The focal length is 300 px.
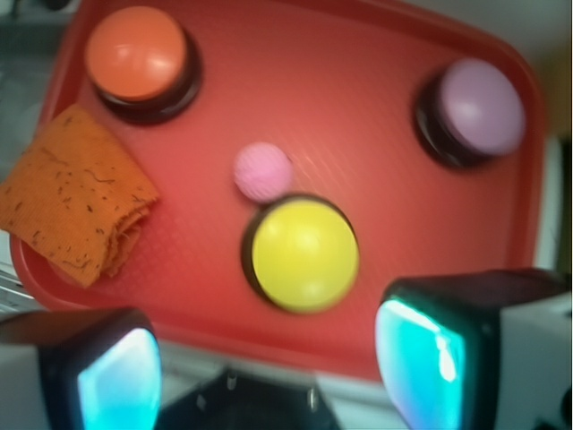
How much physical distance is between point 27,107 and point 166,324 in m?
0.232

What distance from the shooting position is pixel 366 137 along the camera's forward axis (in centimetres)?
24.4

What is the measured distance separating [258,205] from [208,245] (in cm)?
5.1

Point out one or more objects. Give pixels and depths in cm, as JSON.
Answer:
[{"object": "ball", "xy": [262, 170], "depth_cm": 21.4}]

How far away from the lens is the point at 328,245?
208mm

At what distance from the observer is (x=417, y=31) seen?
0.816ft

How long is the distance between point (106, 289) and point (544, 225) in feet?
1.319

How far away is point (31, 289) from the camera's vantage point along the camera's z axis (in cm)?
22.1

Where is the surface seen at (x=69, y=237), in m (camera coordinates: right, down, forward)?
(-0.150, 0.014, 0.211)

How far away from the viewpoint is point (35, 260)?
22.6 centimetres

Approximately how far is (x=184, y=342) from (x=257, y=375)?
6.3 centimetres

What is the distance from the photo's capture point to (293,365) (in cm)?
22.9

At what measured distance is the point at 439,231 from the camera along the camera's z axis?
9.71 inches

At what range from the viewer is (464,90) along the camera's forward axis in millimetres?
216

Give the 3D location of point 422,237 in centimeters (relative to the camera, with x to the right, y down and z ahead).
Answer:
(12.6, 1.6, 24.5)
